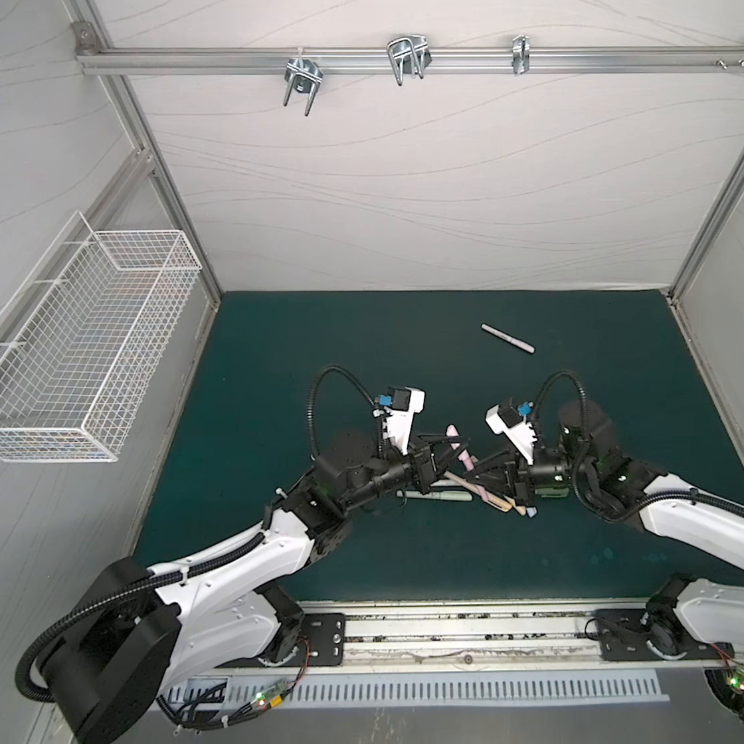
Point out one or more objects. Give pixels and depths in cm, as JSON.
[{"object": "pale pink white pen", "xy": [509, 337], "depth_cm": 115.0}, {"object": "white wire basket", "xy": [72, 351], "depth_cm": 71.3}, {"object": "white slotted cable duct", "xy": [504, 687], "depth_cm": 71.9}, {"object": "aluminium base rail", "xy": [399, 640], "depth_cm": 76.3}]
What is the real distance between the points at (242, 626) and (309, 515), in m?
0.146
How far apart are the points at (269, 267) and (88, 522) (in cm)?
65.0
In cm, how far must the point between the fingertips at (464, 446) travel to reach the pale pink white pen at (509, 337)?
46.1
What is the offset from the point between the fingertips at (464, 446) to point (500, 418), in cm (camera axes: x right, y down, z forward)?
4.8, -5.1, -4.3
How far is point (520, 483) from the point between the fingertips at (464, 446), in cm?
10.3
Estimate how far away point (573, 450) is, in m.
0.660
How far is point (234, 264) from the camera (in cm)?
119.6
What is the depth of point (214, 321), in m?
1.199
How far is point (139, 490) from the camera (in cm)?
93.9
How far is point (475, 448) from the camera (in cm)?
73.6
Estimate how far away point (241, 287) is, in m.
1.259
